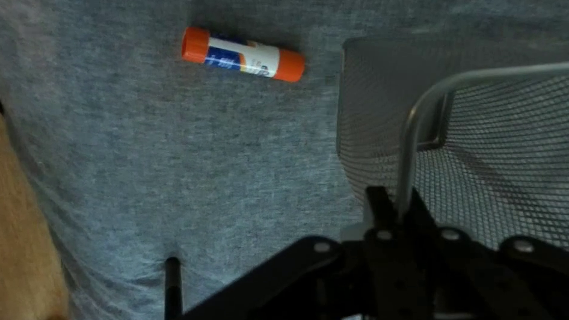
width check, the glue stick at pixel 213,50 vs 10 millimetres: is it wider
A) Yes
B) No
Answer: A) Yes
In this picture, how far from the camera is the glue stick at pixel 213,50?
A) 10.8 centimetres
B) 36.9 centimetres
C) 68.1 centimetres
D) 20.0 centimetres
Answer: B) 36.9 centimetres
